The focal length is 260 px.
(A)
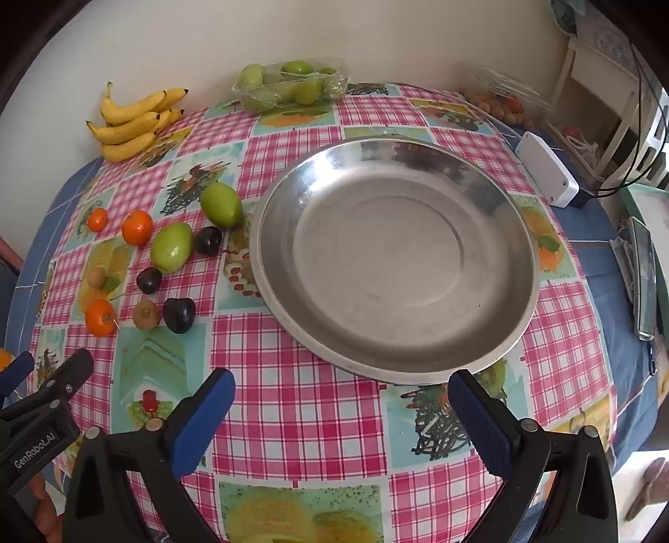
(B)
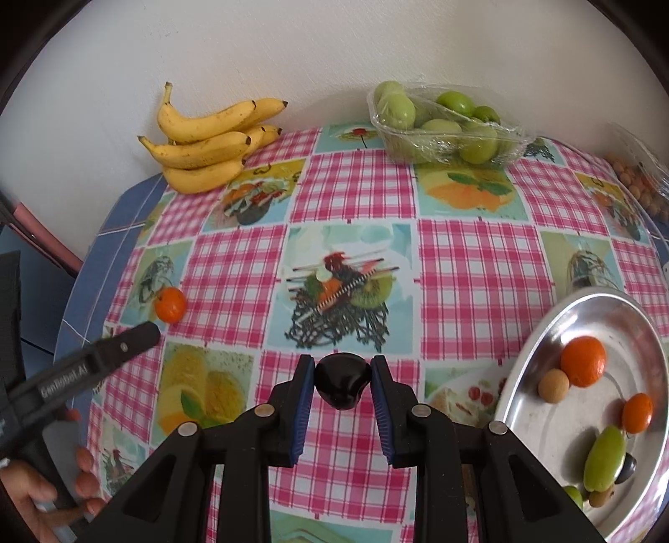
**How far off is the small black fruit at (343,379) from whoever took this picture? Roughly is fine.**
11 cm

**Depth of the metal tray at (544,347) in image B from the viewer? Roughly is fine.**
13 cm

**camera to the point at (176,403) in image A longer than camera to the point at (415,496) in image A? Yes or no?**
yes

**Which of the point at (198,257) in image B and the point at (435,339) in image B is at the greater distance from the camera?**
the point at (198,257) in image B

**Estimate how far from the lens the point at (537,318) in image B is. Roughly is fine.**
16 cm

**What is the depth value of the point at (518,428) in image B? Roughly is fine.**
13 cm

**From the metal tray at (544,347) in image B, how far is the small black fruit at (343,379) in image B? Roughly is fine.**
14 cm

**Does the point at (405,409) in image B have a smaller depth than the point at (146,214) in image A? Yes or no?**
yes

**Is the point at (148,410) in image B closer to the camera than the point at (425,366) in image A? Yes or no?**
no

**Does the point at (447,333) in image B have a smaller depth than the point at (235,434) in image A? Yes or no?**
no

